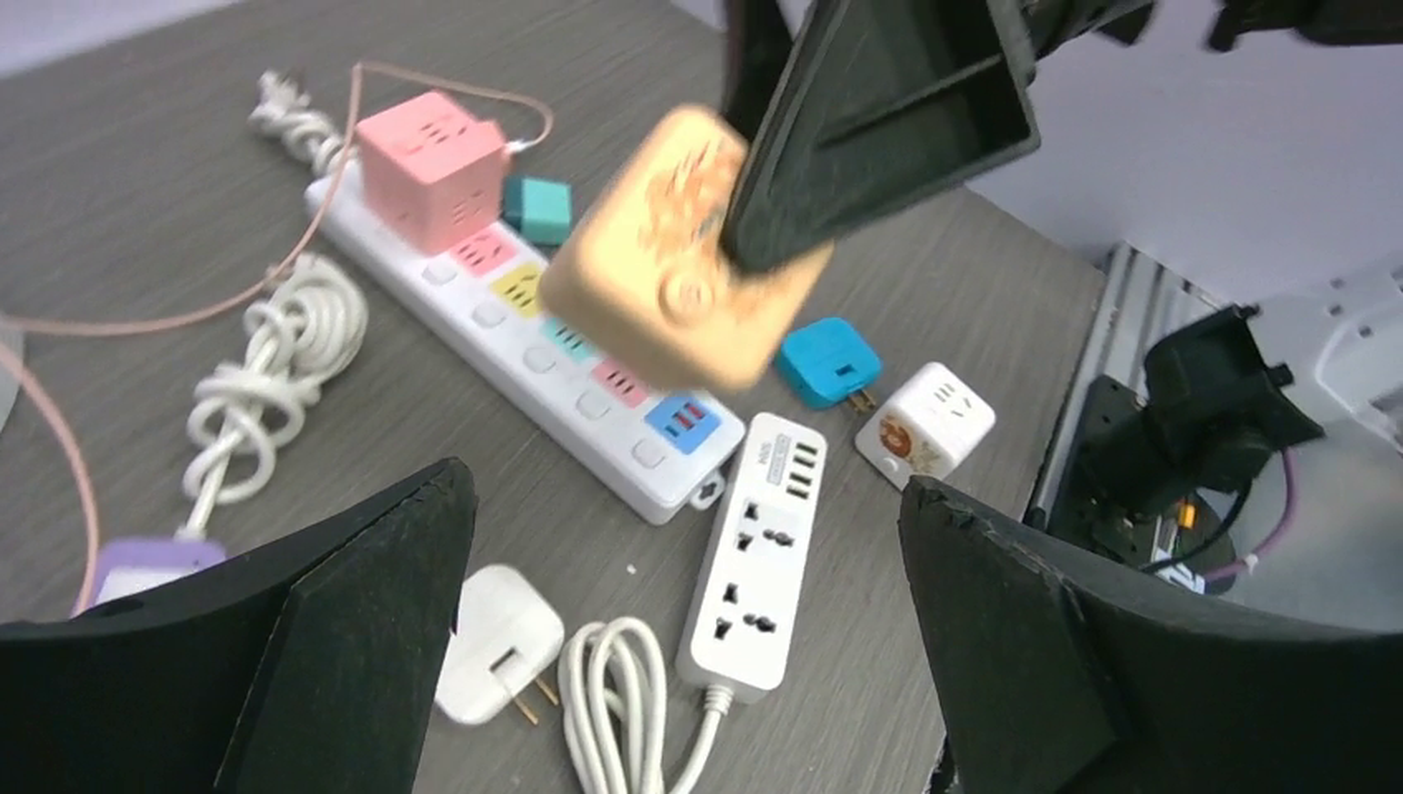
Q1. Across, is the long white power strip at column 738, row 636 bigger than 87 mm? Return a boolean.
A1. False

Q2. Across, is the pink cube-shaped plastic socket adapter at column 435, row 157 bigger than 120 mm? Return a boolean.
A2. False

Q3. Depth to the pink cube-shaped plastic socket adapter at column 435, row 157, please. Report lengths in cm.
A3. That's 39.4 cm.

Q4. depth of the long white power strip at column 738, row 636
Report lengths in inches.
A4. The depth is 13.9 in.

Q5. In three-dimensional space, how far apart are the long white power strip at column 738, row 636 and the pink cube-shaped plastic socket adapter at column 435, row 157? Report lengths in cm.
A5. I'd say 30.3 cm.

